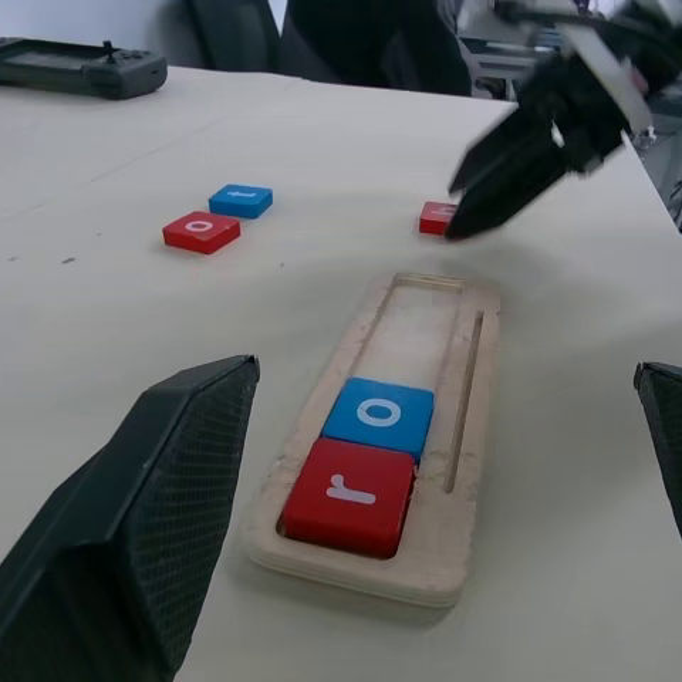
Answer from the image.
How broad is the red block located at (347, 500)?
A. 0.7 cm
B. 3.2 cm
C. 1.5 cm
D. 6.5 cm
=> B
